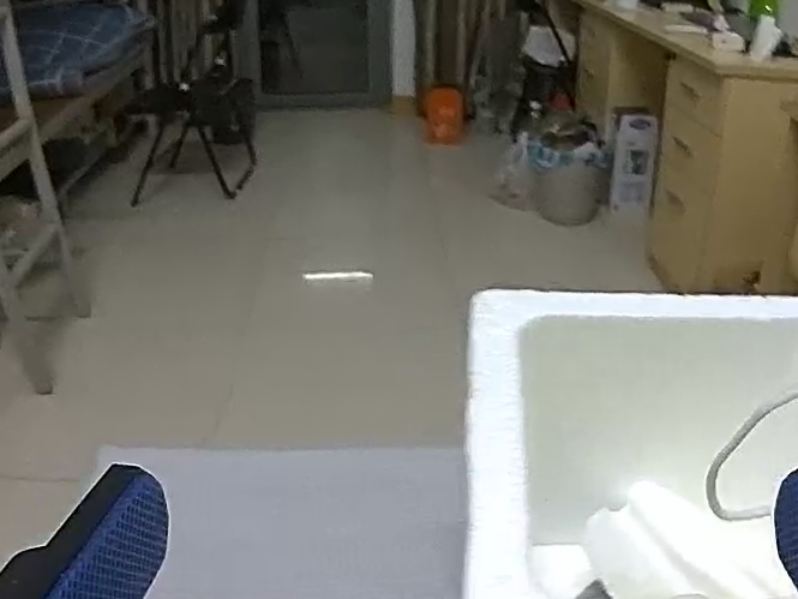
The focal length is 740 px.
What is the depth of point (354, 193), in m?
2.816
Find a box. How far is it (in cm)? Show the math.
Location: (633, 136)
Opposite edges: (633, 212), (635, 112)
Size in the image = √((635 − 633)² + (212 − 112)²) = 100 px
Actual size ≈ 36.4 cm
Distance = focal length × actual size ÷ size in the image = 740 × 36.4 ÷ 100 = 269.4 cm
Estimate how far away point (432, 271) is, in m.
2.272
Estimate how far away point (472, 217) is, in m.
2.637
